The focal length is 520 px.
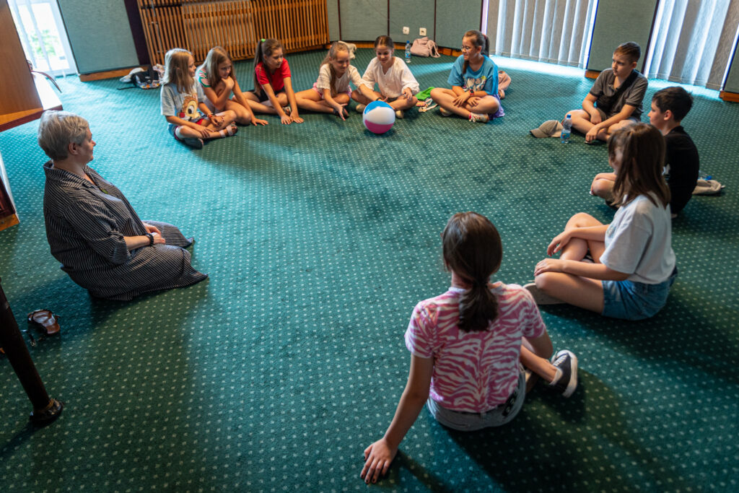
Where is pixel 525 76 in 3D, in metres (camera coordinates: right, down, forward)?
(1.59, -1.73, 5.36)

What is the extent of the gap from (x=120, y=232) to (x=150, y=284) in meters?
0.29

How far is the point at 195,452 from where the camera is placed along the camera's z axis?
5.57ft

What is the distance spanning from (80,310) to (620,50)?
3.58m

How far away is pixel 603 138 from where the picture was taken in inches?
150

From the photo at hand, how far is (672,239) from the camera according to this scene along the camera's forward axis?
9.05 feet

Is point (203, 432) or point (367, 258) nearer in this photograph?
point (203, 432)

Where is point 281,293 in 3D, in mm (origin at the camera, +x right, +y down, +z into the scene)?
(-407, 218, 2430)

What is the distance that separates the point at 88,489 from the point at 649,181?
6.83 ft

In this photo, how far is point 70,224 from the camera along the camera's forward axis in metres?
2.18

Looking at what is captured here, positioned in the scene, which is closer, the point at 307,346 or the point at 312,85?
the point at 307,346

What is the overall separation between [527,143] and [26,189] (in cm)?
349

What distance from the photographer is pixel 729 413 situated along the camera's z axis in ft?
5.78

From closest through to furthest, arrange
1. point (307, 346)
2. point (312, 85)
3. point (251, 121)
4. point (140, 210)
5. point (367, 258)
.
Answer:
1. point (307, 346)
2. point (367, 258)
3. point (140, 210)
4. point (251, 121)
5. point (312, 85)

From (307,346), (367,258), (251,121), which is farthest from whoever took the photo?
(251,121)

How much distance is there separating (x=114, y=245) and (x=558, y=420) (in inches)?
73.5

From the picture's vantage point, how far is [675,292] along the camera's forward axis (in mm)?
2338

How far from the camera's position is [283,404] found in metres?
1.86

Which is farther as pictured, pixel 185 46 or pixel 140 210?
pixel 185 46

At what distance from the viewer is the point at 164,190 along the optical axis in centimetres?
340

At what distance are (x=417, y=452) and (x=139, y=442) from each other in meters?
0.92

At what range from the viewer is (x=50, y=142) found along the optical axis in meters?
2.07

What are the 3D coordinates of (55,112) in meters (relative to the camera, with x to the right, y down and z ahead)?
(-1.26, -0.54, 2.11)
